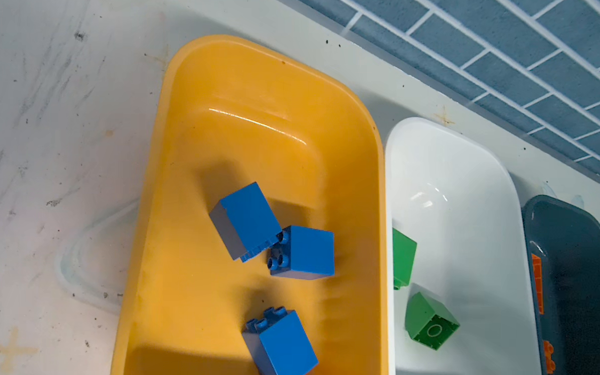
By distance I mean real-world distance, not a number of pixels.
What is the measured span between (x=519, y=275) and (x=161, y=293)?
30.7cm

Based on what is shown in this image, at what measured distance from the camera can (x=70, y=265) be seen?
19.7 cm

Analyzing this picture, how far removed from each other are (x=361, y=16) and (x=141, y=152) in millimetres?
298

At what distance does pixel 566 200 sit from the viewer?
53.4 cm

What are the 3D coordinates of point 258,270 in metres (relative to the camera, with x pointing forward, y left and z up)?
(0.256, 0.034, -0.061)

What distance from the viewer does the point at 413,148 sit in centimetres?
33.3

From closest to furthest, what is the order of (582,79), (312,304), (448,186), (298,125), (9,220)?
1. (9,220)
2. (312,304)
3. (298,125)
4. (448,186)
5. (582,79)

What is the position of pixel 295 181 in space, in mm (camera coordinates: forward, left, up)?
(300, 6, 2)

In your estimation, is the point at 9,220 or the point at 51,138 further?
the point at 51,138

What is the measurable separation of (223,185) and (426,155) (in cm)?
19.8

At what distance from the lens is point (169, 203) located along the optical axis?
238 millimetres

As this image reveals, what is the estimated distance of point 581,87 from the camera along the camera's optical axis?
48.5 centimetres

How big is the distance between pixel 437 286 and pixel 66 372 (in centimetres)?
32.4

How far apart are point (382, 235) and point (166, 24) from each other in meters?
0.236

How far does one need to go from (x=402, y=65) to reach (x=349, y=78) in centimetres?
11.6

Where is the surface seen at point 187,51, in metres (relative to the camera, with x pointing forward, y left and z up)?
(0.212, 0.070, 0.076)

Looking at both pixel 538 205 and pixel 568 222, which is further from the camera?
pixel 568 222

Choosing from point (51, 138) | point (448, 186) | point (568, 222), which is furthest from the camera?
point (568, 222)

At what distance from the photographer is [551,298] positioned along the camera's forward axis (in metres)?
0.421

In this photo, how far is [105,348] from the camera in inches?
7.54

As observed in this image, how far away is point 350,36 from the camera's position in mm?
429

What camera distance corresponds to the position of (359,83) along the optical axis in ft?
1.269

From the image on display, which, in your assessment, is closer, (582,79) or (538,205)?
(538,205)
